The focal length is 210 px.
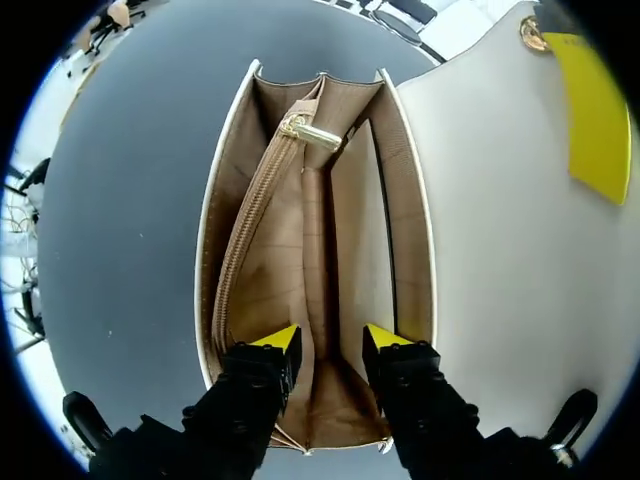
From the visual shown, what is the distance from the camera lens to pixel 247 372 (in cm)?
6.5

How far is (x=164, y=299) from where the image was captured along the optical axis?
13.1cm

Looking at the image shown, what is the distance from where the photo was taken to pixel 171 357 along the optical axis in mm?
128

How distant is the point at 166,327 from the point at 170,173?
0.435ft

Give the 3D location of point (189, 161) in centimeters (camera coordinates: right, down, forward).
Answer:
(-12.5, -7.6, 14.3)

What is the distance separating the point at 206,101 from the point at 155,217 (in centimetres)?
12.5

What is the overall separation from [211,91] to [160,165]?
0.095 metres

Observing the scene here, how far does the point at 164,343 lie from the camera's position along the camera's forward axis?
12.7 centimetres

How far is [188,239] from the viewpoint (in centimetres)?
14.4

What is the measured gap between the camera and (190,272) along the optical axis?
144 mm

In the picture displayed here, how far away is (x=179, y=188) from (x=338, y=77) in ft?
0.778

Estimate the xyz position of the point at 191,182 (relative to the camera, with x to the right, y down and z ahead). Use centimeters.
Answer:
(-11.9, -5.6, 14.5)

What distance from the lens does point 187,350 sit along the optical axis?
136mm

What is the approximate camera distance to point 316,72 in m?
0.201

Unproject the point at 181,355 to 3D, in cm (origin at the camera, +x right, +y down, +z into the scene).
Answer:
(-13.2, 9.4, 13.3)

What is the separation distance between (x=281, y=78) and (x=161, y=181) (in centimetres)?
17.1

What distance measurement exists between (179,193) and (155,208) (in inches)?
1.02

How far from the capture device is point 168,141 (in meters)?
0.132
